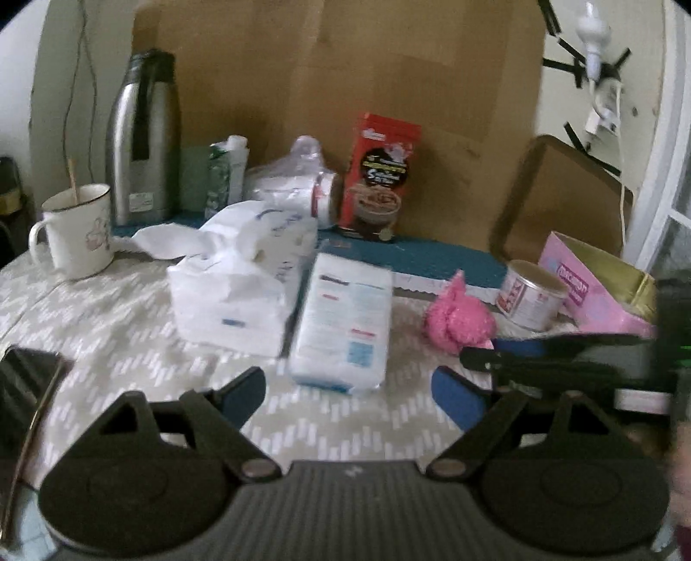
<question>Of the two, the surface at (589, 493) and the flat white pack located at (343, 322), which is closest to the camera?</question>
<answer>The surface at (589, 493)</answer>
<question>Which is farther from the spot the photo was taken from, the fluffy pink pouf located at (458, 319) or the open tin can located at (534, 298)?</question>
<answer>The open tin can</answer>
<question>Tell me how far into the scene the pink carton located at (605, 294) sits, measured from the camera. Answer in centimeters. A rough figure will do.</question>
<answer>Approximately 30 centimetres</answer>
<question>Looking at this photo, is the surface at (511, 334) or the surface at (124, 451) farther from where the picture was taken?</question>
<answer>The surface at (511, 334)</answer>
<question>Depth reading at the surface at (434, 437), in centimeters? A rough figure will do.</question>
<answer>Approximately 19 centimetres</answer>
